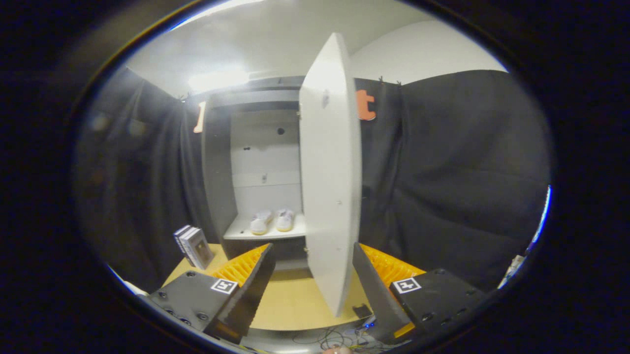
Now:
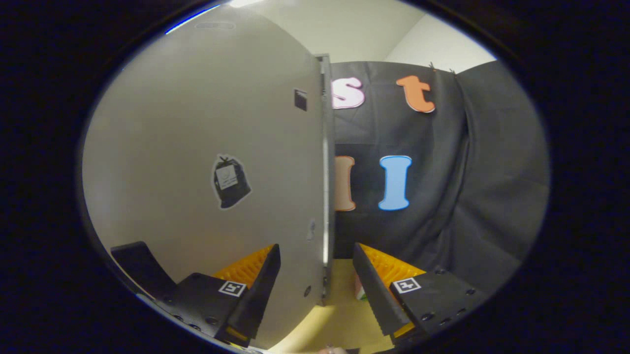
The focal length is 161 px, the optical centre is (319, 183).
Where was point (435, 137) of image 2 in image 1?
[374, 139]
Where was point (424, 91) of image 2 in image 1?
[369, 103]
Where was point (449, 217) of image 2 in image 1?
[390, 198]
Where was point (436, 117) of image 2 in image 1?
[377, 123]
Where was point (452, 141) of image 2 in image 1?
[388, 141]
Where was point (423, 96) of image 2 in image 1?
[367, 107]
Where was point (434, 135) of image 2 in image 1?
[373, 137]
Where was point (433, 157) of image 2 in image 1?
[372, 153]
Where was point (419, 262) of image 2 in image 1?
[374, 237]
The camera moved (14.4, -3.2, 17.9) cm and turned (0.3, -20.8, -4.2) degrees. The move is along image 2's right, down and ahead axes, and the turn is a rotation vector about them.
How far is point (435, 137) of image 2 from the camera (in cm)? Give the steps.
In image 1: (374, 139)
Lens distortion: too large to triangulate
Estimated depth ~ 60.1 cm
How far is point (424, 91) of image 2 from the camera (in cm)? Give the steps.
In image 1: (369, 103)
Lens distortion: too large to triangulate
Estimated depth ~ 56.0 cm
